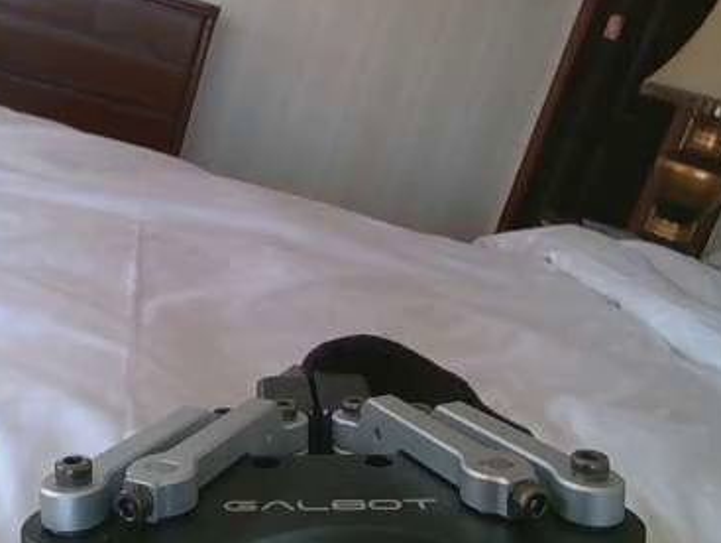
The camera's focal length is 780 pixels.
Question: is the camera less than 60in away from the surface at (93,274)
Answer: Yes

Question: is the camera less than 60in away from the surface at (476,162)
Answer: No

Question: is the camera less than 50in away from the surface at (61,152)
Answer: Yes

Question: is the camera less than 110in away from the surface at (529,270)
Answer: Yes

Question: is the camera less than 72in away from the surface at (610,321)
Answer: Yes

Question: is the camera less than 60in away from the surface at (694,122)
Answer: No

